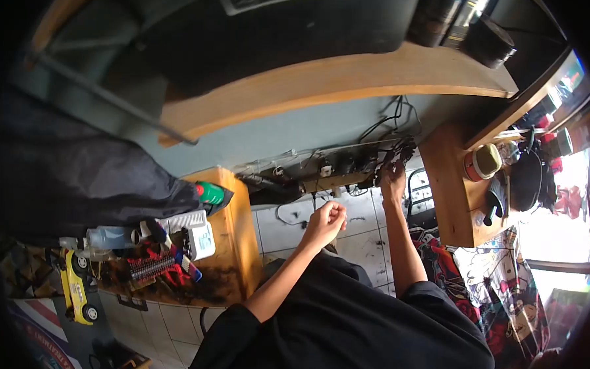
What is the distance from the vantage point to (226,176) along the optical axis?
0.494 metres

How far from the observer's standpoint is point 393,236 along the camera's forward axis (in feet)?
1.331

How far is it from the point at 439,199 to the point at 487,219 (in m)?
0.195

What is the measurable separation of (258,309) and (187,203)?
0.777ft

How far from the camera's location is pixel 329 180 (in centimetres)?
73.2

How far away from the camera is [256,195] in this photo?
2.402ft

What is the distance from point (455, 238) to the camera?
442 mm

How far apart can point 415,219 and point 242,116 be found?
1.265 metres

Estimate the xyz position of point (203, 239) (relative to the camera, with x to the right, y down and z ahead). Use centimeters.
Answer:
(-19.5, 11.6, 39.0)

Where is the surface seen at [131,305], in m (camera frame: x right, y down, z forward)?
(-1.707, 1.240, 1.291)

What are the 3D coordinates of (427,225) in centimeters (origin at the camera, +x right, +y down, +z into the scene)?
(79.3, 23.9, 100.2)

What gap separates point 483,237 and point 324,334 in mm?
498

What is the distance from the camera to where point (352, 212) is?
1289mm

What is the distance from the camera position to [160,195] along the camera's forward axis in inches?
9.43

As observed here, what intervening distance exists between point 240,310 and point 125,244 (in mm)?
381

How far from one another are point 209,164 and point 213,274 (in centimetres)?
26.7

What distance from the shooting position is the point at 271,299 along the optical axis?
331 millimetres

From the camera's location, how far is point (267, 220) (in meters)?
1.355
